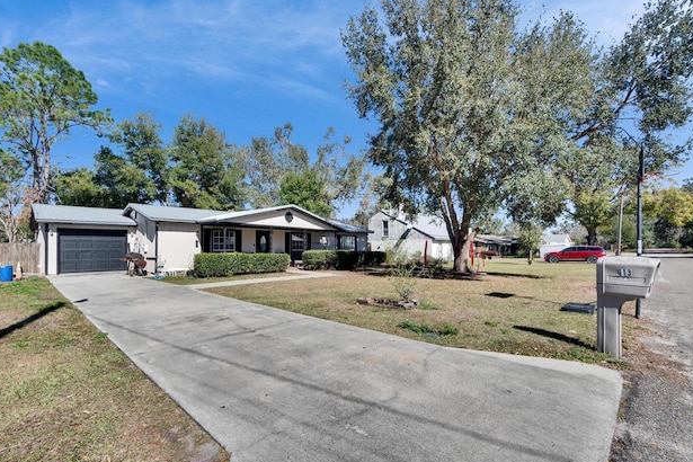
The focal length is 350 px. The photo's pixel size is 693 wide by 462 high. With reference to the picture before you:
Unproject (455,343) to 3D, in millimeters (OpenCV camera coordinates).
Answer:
(1821, 1870, 5779)

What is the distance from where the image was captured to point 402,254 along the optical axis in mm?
26914

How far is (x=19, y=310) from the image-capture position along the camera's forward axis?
8046mm

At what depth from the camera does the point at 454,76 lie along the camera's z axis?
1404cm

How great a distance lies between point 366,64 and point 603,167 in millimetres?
11333

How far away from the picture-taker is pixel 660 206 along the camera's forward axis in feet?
121

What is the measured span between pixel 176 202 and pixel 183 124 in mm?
7467

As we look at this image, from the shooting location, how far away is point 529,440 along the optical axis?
2.89 m

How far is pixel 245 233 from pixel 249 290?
9086 mm

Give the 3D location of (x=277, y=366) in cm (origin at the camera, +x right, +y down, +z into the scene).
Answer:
(-91, 180, 457)

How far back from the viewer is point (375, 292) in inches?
455

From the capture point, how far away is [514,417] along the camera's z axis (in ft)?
10.7

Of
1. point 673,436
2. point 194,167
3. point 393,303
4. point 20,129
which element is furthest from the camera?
point 194,167

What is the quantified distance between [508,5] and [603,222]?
1218 inches

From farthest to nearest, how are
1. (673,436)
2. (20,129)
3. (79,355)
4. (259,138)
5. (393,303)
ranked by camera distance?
(259,138) > (20,129) > (393,303) > (79,355) > (673,436)

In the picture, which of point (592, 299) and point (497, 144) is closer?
point (592, 299)

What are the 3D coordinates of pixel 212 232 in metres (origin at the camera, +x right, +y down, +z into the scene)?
(-7.48, 0.10, 19.24)

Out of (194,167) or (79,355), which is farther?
(194,167)

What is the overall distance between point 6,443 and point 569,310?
999 centimetres

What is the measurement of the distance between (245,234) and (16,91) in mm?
20425

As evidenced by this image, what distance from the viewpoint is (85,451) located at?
2710mm

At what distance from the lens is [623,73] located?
1638 cm

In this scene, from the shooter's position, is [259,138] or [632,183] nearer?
[632,183]
